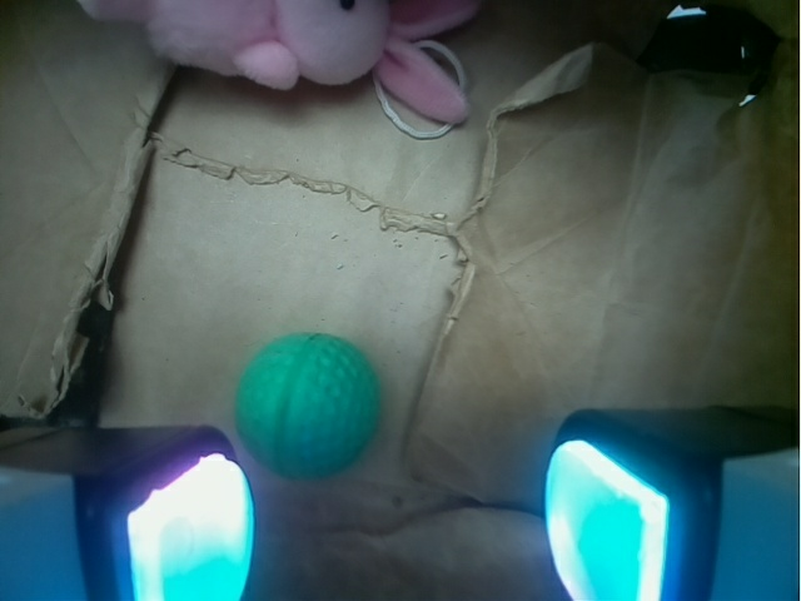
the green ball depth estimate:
101 millimetres.
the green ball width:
38 millimetres.
